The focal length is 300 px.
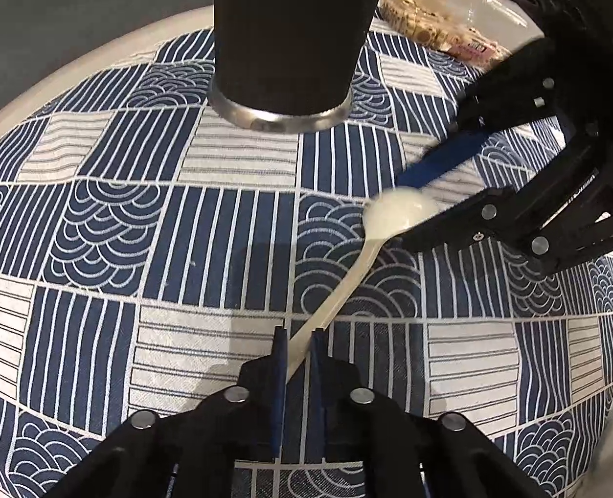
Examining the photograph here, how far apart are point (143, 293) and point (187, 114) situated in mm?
135

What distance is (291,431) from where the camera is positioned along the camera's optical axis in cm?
12.0

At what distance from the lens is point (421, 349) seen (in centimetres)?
14.7

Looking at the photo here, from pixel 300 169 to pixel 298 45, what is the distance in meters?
0.078

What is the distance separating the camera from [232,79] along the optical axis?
0.575ft

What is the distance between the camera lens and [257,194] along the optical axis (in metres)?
0.172

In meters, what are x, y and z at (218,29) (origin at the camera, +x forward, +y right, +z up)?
(0.151, -0.055, 0.143)

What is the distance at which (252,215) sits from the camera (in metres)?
0.166

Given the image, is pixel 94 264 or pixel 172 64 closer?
pixel 94 264

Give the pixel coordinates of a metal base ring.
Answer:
[282,121]

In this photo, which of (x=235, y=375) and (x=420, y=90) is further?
(x=420, y=90)

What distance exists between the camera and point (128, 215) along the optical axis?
15.2cm

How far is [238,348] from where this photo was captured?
133 mm

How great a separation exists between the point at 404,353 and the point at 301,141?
149 mm

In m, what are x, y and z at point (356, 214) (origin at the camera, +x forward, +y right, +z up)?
(0.177, 0.030, 0.021)

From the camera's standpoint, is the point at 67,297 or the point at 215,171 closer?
the point at 67,297

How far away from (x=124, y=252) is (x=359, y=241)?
13.1 cm

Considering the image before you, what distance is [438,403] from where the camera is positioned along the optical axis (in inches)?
5.32
